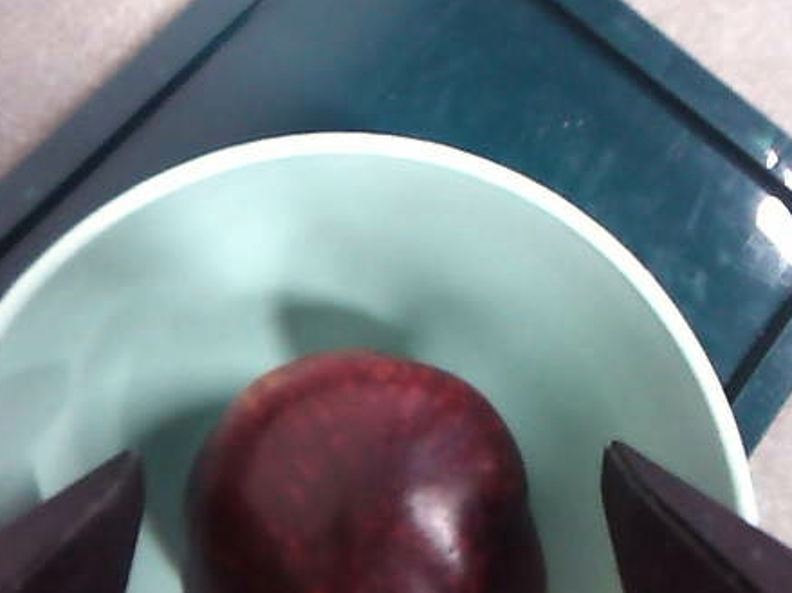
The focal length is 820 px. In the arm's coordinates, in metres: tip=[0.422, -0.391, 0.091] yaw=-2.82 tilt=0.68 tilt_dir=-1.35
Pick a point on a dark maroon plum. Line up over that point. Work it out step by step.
Dark maroon plum: at (363, 525)
Going straight down, the gripper lands at: (383, 470)
Gap right in the picture ~ -0.004 m
Gap up in the picture ~ -0.008 m
Picture right, in the arm's axes = (cos(yaw), sin(yaw)) = (cos(-2.82), sin(-2.82)) = (-0.949, -0.316)
Picture up, in the arm's axes = (-sin(yaw), cos(yaw)) = (0.316, -0.949)
Move = gap right * picture right + gap up * picture up = -0.004 * (-0.949, -0.316) + (-0.008) * (0.316, -0.949) = (0.001, 0.009) m
New position = tip + move = (0.422, -0.391) + (0.001, 0.009) = (0.423, -0.382) m
Length of the move = sqrt(0.001**2 + 0.009**2) = 0.009 m
Lined up before the move (within 0.02 m)? 0.009 < 0.02, so yes
